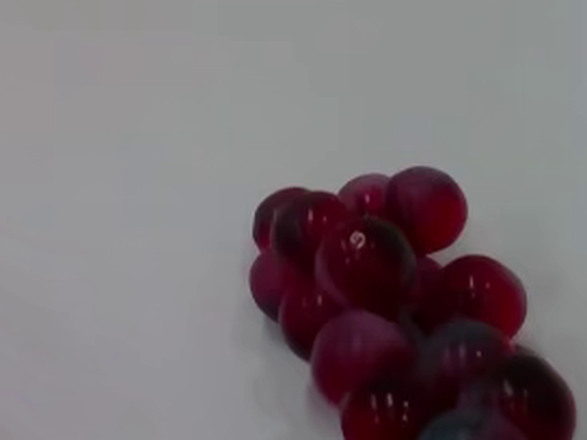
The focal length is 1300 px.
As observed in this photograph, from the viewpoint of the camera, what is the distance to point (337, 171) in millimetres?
337

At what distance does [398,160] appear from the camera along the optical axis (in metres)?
0.335

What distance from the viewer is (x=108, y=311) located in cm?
31.5

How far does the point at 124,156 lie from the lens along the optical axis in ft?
1.187

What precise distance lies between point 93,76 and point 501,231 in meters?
0.148

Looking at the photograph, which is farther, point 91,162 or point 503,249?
point 91,162

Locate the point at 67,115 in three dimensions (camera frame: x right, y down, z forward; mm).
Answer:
(-67, -31, 383)

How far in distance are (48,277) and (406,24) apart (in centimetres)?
13.1

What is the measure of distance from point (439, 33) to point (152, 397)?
145 millimetres

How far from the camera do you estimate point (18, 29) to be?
0.429 m

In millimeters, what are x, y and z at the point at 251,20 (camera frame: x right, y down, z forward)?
(-13, -62, 403)

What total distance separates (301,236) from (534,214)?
6.4 cm

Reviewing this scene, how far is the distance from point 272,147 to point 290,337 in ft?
0.274

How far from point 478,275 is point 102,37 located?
187 millimetres

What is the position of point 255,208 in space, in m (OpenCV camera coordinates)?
(-0.010, -0.003, 0.333)

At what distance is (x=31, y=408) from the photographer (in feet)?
0.971

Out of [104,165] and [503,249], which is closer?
[503,249]

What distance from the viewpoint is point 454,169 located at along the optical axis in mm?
329

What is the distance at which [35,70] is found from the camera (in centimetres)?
40.6

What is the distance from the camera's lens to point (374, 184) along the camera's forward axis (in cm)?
29.3
